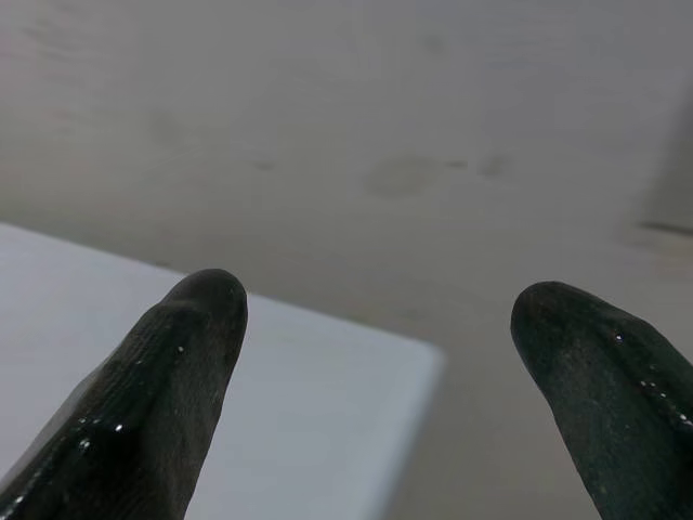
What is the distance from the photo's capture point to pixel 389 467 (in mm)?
283

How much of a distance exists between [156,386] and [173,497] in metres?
0.021

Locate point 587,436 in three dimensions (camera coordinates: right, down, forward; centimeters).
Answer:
(4.1, 3.1, 7.6)

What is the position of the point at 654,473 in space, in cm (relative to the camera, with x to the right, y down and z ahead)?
(4.2, 3.0, 6.1)

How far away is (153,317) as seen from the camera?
0.072 metres

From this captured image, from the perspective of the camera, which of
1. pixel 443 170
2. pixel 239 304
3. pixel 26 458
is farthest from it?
pixel 443 170

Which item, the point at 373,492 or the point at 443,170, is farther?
the point at 443,170

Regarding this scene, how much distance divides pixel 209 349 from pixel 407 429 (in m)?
0.270

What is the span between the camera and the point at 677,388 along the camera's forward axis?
61mm

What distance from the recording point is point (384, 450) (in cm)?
29.5

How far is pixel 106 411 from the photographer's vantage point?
56 millimetres

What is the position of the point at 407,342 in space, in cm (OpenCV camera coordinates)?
(5.3, 7.9, 41.4)

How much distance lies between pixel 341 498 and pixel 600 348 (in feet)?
0.746

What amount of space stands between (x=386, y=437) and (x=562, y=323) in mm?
249

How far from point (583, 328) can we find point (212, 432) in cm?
7.1

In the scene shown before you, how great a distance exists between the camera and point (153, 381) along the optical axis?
0.061m

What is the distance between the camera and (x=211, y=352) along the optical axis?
0.079 metres

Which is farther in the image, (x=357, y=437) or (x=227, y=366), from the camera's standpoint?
(x=357, y=437)

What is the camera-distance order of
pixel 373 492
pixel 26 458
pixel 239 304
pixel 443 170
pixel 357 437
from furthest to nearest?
pixel 443 170, pixel 357 437, pixel 373 492, pixel 239 304, pixel 26 458

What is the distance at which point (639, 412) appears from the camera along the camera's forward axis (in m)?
0.063

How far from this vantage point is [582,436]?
0.078 meters

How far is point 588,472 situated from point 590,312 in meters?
0.028
